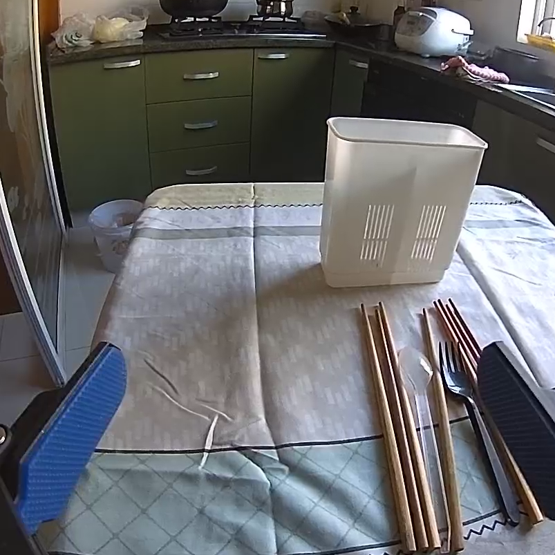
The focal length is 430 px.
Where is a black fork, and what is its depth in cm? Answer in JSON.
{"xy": [464, 386], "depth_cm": 31.4}
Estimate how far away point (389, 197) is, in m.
0.371
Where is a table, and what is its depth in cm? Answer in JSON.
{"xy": [180, 303], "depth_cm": 39.0}
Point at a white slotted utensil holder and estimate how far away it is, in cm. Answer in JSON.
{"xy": [398, 206], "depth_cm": 37.7}
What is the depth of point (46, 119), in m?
1.466
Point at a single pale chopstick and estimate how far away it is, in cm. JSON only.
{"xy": [441, 419], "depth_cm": 28.7}
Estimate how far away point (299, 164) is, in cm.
210.9
